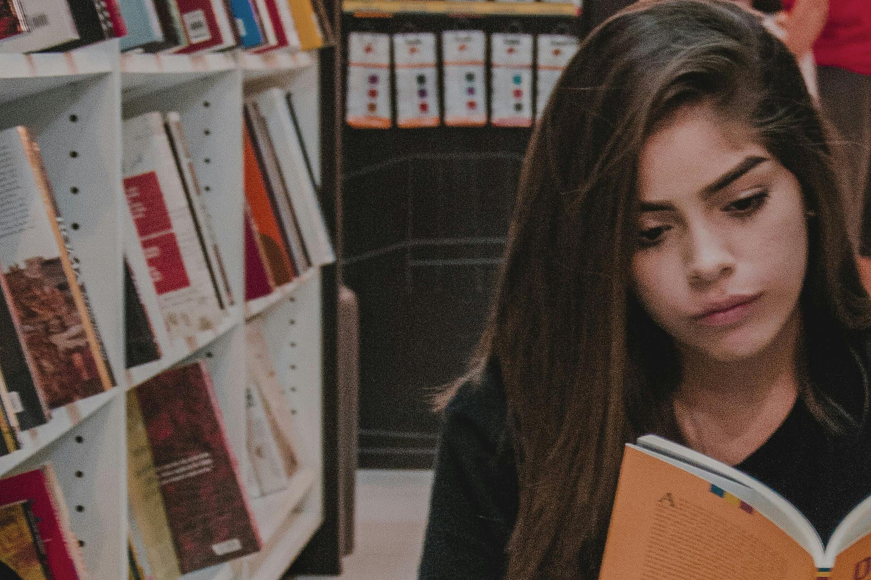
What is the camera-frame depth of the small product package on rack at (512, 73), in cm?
512.9
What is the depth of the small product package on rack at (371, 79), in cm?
511.3
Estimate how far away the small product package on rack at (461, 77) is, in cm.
511.7
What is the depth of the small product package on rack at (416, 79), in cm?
512.1
